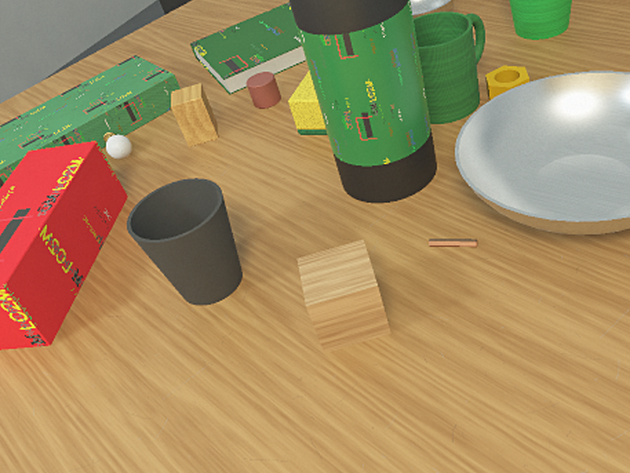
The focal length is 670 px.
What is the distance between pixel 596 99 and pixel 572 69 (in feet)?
0.37

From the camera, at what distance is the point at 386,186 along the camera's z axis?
56.7 cm

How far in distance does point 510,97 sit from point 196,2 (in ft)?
2.17

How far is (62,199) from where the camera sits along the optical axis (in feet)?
1.93

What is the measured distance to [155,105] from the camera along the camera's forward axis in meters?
0.80

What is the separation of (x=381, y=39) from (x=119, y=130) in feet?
1.32

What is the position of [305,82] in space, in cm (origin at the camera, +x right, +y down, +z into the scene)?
(-0.9, -15.7, 69.4)

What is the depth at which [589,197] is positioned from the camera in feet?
1.68

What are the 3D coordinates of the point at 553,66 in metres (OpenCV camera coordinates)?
(0.243, -0.173, 0.676)

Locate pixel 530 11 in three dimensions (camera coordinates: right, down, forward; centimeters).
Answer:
(22.7, -23.7, 70.5)

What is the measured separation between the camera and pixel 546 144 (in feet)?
1.87

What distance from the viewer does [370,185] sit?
22.45 inches

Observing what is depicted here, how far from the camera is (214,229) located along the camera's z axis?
1.630 feet

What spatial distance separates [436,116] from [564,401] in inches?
13.15

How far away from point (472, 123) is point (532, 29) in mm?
235

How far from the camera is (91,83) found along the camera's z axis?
838 millimetres

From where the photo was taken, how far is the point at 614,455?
0.36 meters
